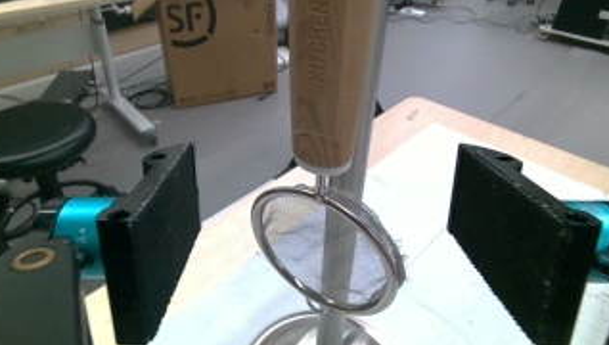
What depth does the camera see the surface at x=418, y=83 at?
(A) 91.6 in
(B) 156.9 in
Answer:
(A)
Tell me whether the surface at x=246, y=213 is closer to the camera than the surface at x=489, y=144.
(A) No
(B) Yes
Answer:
(B)
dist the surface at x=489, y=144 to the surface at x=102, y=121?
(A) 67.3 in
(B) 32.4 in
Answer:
(A)
